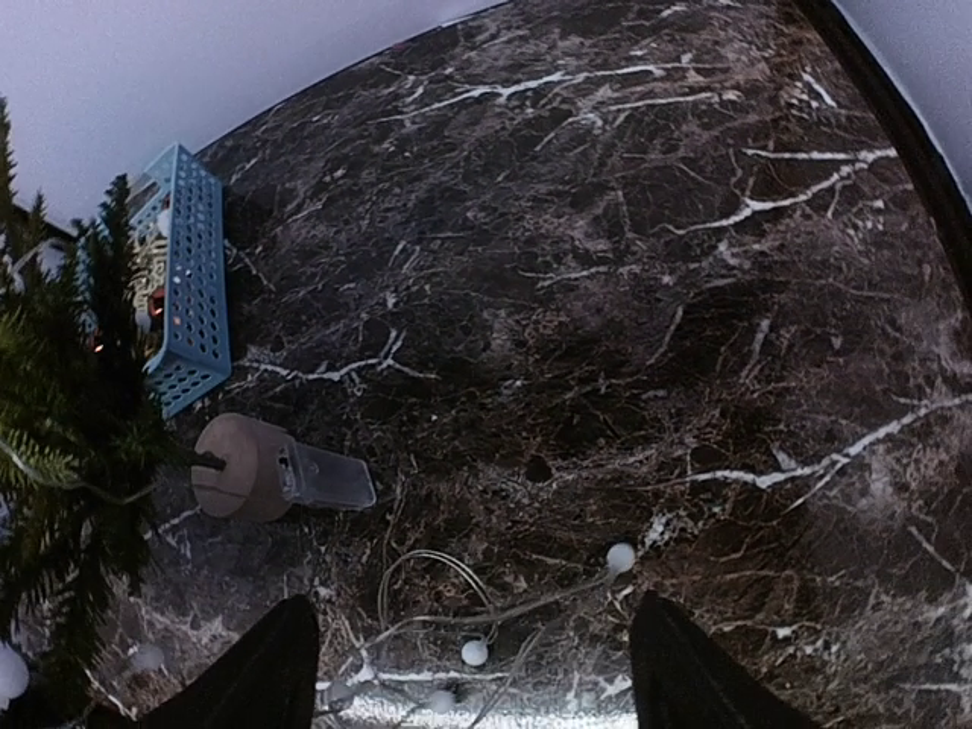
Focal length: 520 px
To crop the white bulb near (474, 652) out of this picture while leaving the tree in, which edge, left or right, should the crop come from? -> right
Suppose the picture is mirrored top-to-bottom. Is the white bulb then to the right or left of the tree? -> right
